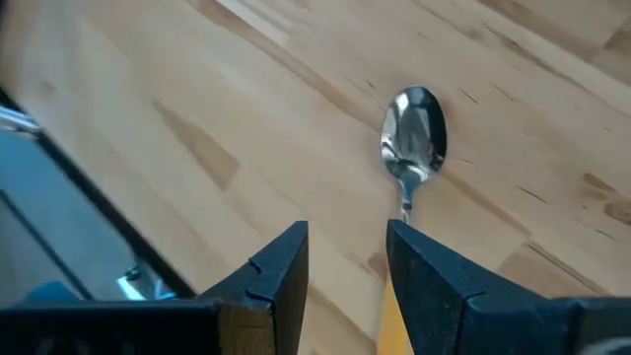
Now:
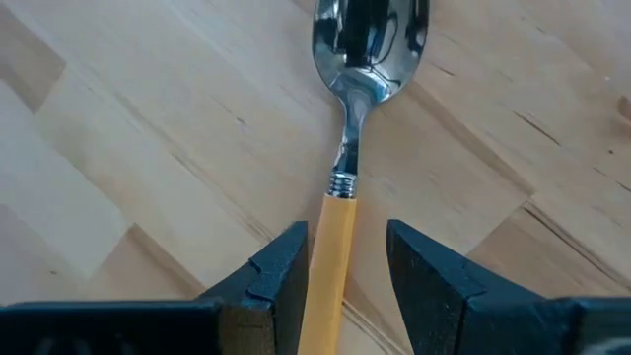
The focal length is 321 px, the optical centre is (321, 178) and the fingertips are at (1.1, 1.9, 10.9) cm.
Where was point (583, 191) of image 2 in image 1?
[568, 233]
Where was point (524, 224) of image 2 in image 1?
[527, 255]
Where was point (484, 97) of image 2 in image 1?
[493, 175]
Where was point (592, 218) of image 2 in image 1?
[577, 251]
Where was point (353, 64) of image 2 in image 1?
[404, 159]
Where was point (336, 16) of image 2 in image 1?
[394, 131]
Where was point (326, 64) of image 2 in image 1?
[389, 159]
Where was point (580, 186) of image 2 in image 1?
[565, 230]
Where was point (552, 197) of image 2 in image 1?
[546, 237]
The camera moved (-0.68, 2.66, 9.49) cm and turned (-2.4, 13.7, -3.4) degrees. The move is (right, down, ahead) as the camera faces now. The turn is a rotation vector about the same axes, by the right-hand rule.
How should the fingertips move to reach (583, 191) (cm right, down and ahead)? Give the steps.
In image 1: (568, 233)
Lens distortion: small
With the camera's turn undone = (568, 233) rotated by (2.4, -13.7, 3.4) degrees = (459, 223)
Disparity in x = 459 - 583 = -124 px
Pixels from centre = 459 - 321 = 138 px
Depth = (focal length × move right - pixels from centre × move ahead) / disparity = (321 × (-0.68) - 138 × 9.49) / (-124) = (-218.28 - 1309.62) / (-124) = -1527.9 / (-124) = 12.3 cm
Right of the camera ≈ 10.2 cm
Down from the camera ≈ 0.5 cm
Offset = (right, down, depth) - fingertips = (10.2, 0.5, 12.3) - (1.1, 1.9, 10.9) = (9.1, -1.4, 1.4) cm
Between the fingers? no
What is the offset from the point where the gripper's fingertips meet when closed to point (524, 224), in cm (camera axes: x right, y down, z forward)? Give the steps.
In image 1: (527, 255)
Lens distortion: small
With the camera's turn undone = (527, 255) rotated by (2.4, -13.7, 3.4) degrees = (426, 242)
Disparity in x = 426 - 524 = -98 px
Pixels from centre = 426 - 321 = 105 px
Depth = (focal length × move right - pixels from centre × move ahead) / disparity = (321 × (-0.68) - 105 × 9.49) / (-98) = (-218.28 - 996.45) / (-98) = -1214.73 / (-98) = 12.4 cm
Right of the camera = (x - centre x) × depth / focal length = (524 - 321) × 12.4 / 321 = 7.8 cm
Down from the camera = (y - centre y) × depth / focal length = (224 - 178) × 12.4 / 321 = 1.8 cm
Offset = (right, down, depth) - fingertips = (7.8, 1.8, 12.4) - (1.1, 1.9, 10.9) = (6.7, -0.1, 1.5) cm
Between the fingers? no
